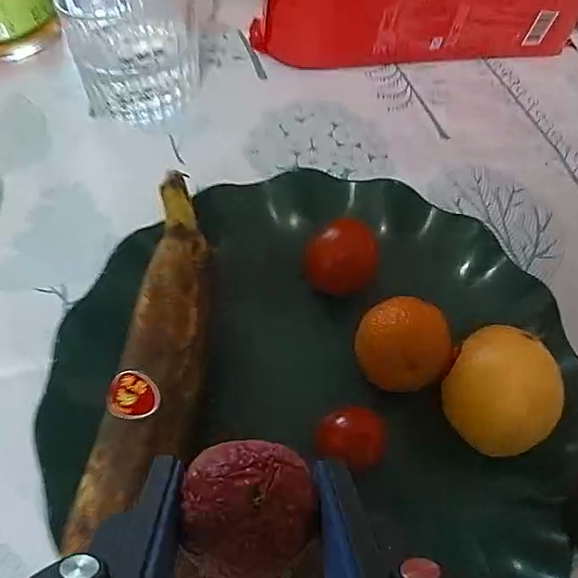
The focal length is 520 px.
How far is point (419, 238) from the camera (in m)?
0.24
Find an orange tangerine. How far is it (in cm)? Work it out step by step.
Pixel: (401, 343)
Edges: (383, 299), (422, 389)
Apparent size = sqrt((422 - 383)^2 + (389 - 299)^2) = 98 px
Actual size: about 3.9 cm
Distance = focal length * actual size / apparent size = 520 * 3.9 / 98 = 20.7 cm
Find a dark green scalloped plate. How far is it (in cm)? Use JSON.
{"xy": [412, 209], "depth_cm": 24.0}
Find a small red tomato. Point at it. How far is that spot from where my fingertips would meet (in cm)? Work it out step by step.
Where the fingertips would meet: at (240, 477), depth: about 13.1 cm
Small red tomato: at (341, 254), depth: about 22.2 cm
Forward = object depth - fingertip depth = 22.2 - 13.1 = 9.1 cm
Right of the fingertips: about 4.4 cm
Down from the fingertips: about -7.3 cm
Distance = sqrt(forward^2 + right^2 + down^2) = sqrt(9.1^2 + 4.4^2 + (-7.3)^2) = 12.5 cm
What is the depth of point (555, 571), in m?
0.17
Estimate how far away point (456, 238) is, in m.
0.24
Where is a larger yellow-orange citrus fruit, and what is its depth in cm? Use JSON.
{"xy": [504, 388], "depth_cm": 17.5}
